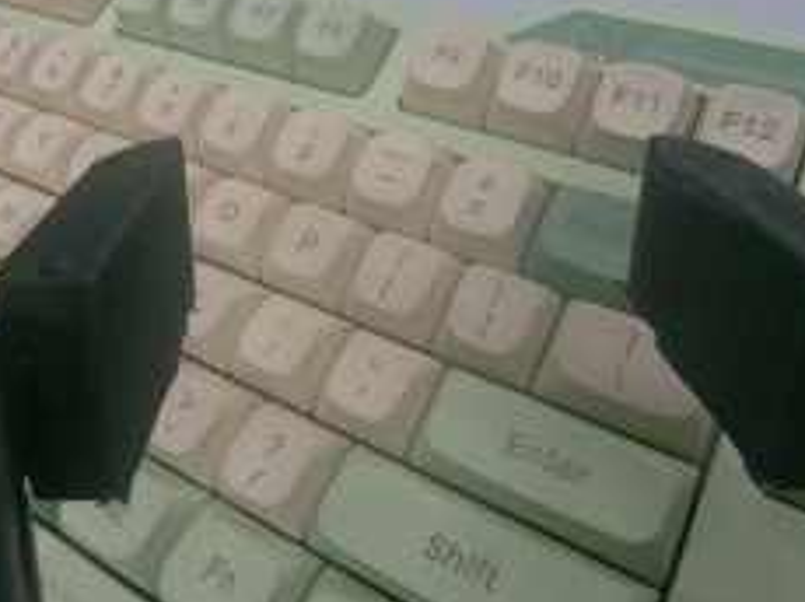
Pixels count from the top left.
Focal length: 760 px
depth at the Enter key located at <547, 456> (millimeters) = 115
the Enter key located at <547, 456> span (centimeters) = 4
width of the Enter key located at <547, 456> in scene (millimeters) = 17
